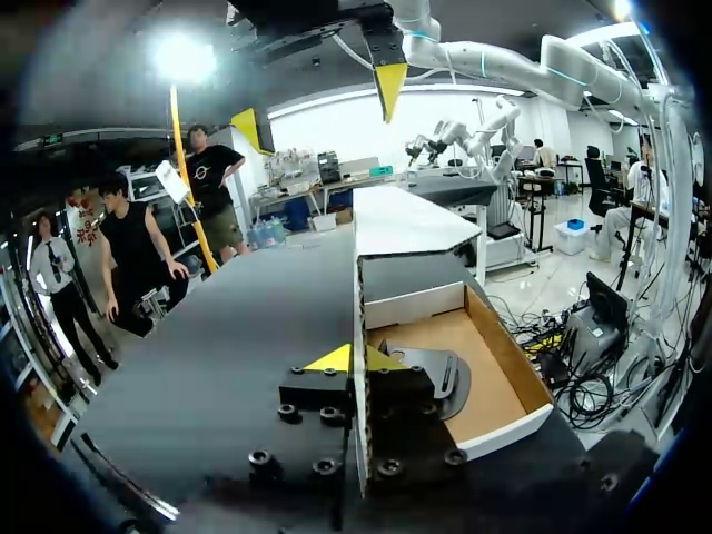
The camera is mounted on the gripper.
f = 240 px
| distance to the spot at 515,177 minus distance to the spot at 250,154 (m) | -2.92 |
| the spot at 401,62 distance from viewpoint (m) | 0.10 |
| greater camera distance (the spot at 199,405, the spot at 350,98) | spot at 350,98 |
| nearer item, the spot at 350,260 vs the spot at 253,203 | spot at 350,260 |
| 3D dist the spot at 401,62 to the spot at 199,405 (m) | 0.37 |
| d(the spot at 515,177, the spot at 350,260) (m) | 1.83 |
